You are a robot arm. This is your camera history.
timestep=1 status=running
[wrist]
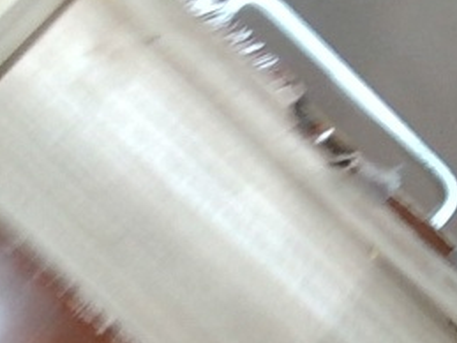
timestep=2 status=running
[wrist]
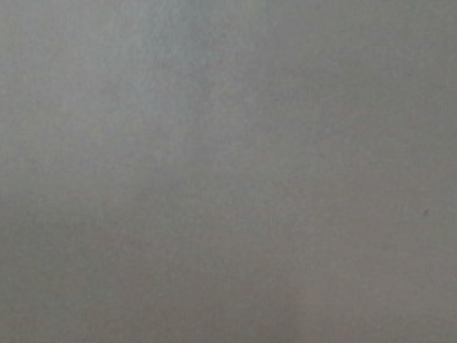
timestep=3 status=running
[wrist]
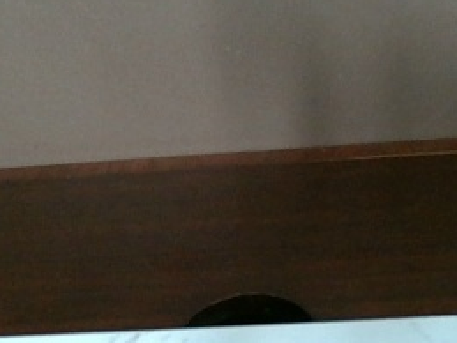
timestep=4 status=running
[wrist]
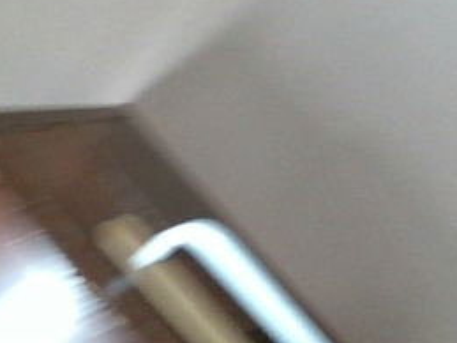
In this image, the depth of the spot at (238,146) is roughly 45 cm.
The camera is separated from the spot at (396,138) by 43 cm.
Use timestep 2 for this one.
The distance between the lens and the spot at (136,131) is 33 cm.
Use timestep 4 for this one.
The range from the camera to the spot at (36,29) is 47 cm.
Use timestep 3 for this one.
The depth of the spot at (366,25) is 27 cm.
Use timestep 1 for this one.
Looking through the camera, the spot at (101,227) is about 40 cm away.
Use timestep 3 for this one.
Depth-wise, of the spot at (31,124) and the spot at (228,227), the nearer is the spot at (228,227).
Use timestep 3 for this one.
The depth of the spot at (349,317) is 20 cm.
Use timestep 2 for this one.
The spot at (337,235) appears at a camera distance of 32 cm.
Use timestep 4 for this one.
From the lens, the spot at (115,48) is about 46 cm away.
